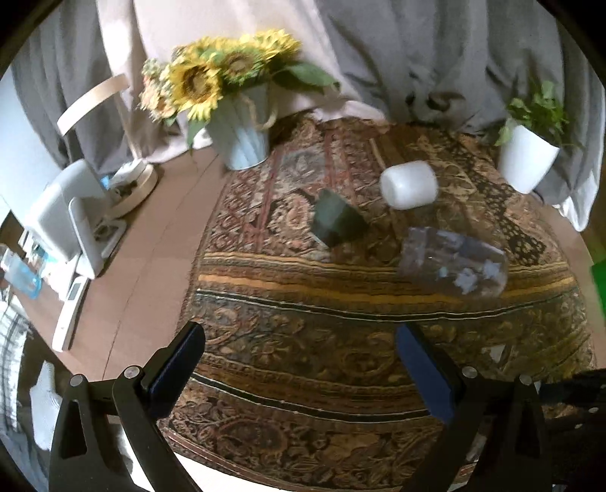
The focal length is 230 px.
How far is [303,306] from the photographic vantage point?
0.247 meters

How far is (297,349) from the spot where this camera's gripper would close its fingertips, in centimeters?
10.5

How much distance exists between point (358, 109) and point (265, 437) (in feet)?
2.006

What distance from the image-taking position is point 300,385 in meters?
0.196

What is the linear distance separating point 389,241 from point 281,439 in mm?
259

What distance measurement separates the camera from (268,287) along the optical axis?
0.871 ft

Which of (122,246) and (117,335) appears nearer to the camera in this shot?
(117,335)

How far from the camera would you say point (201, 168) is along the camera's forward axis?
46.1cm

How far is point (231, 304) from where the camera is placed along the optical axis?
25.6 centimetres

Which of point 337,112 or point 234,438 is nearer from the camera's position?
point 234,438

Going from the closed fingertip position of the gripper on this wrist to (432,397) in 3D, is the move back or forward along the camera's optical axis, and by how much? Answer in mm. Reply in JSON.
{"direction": "back", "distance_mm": 65}

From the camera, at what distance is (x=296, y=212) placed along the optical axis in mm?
332

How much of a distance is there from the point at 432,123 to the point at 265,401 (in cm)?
62.5

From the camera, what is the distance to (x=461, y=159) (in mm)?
398

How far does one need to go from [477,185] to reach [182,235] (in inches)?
21.51

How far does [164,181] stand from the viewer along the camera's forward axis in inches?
18.19

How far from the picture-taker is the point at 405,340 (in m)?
0.096

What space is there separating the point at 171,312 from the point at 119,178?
1.331 feet

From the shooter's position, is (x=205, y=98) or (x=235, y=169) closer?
(x=205, y=98)

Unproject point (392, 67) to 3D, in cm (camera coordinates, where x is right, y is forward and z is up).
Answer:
(18.3, 31.6, 37.3)

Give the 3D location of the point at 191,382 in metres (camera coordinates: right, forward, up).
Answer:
(-0.116, 0.203, -0.134)

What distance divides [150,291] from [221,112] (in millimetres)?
297

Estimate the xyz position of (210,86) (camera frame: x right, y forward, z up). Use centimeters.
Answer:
(-11.5, 22.5, 22.1)

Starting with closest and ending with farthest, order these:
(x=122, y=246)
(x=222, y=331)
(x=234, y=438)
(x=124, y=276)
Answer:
(x=234, y=438)
(x=222, y=331)
(x=124, y=276)
(x=122, y=246)

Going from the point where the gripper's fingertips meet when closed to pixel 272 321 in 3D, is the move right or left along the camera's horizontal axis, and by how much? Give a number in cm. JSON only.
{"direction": "left", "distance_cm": 2.9}

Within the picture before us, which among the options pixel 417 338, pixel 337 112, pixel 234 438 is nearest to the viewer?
pixel 417 338

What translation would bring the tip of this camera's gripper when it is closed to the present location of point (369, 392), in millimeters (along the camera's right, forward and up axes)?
(66, 54, -92)
